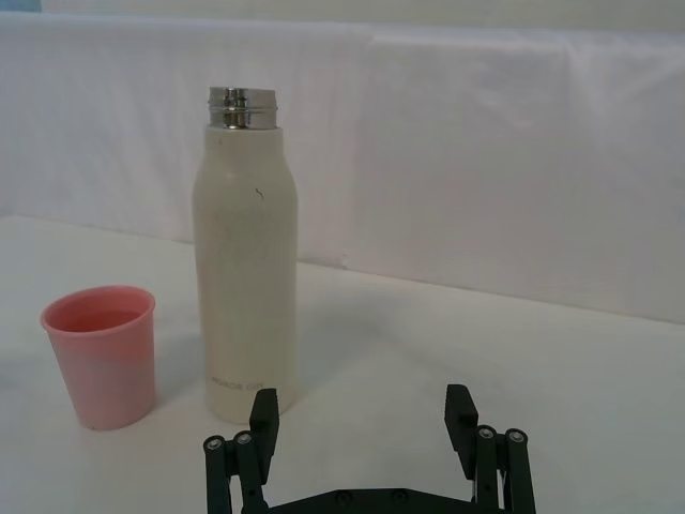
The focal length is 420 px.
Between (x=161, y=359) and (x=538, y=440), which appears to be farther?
(x=161, y=359)

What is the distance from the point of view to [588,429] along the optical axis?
315 millimetres

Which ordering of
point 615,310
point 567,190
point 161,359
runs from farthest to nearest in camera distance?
1. point 615,310
2. point 567,190
3. point 161,359

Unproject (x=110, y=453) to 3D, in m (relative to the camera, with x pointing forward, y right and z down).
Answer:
(0.273, -0.154, 0.124)

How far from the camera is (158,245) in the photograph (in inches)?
24.42

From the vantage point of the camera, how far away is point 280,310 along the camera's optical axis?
28.3cm

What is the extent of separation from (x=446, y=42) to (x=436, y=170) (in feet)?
0.444

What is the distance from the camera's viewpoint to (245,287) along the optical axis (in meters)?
0.262

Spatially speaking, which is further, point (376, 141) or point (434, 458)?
point (376, 141)

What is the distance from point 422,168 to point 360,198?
0.279 ft

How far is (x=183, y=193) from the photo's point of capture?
59.3 cm

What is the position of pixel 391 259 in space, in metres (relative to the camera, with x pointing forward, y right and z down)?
(0.552, 0.059, -0.005)

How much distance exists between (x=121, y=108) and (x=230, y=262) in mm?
440

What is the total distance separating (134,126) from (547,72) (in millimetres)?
515

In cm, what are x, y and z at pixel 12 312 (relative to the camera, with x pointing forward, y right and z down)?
(43.0, -34.4, 5.0)

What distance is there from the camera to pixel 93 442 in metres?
0.279

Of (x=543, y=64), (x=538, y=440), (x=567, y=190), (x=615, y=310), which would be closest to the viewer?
(x=538, y=440)

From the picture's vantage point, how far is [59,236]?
0.635 metres

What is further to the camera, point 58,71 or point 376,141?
point 58,71

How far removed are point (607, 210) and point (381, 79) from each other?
0.289m

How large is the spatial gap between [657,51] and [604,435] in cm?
35.9

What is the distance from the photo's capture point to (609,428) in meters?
0.318

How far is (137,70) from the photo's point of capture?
53.8cm
